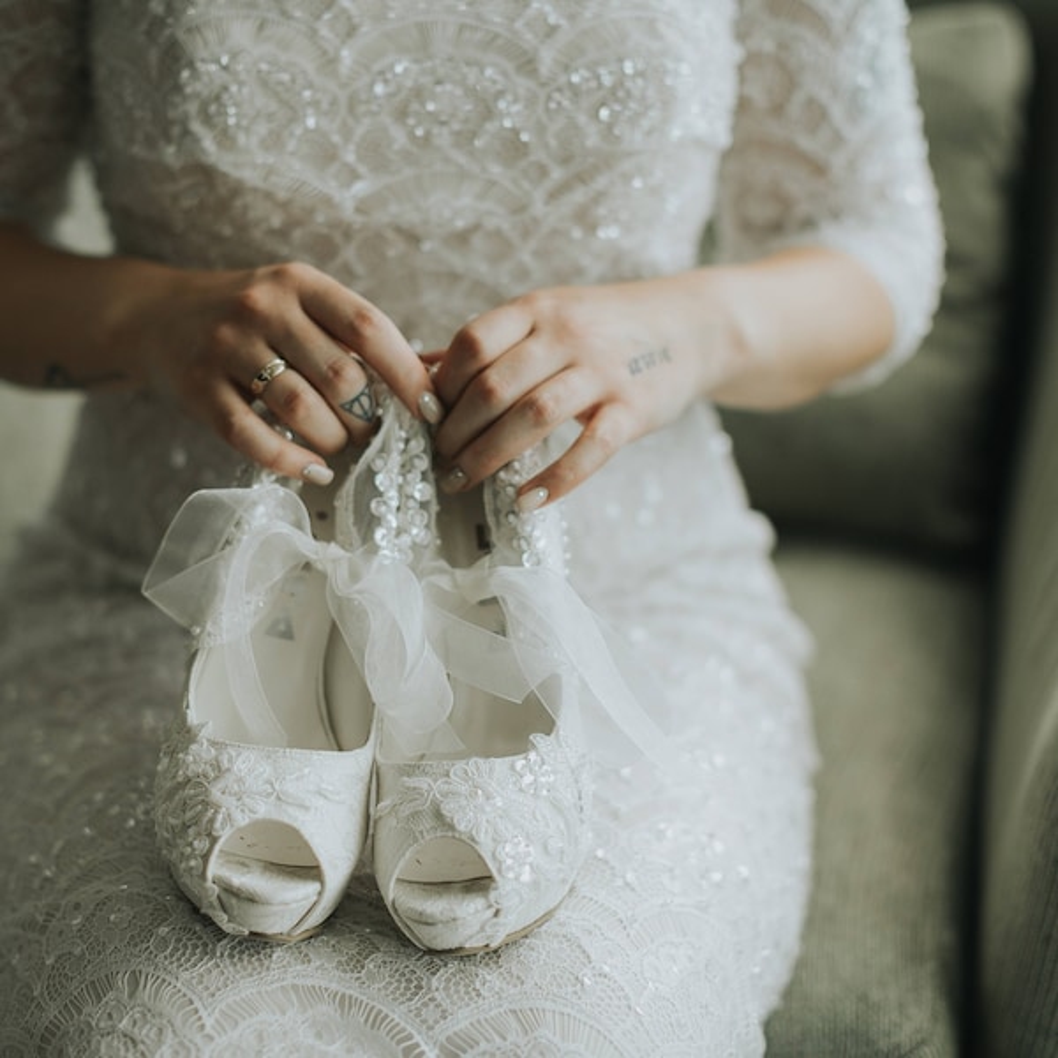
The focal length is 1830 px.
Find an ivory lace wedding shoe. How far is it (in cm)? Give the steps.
Pixel: (288, 681)
Opposite edges: (240, 930), (388, 401)
Span in the image = sqrt((388 - 240)^2 + (930 - 401)^2) = 549 px
Real span ≈ 22.0 cm
Depth = focal length * real span / span in the image = 1830 * 22.0 / 549 = 73.3 cm
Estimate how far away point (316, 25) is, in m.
0.802
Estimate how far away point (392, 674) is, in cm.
71.7
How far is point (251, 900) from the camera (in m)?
0.665
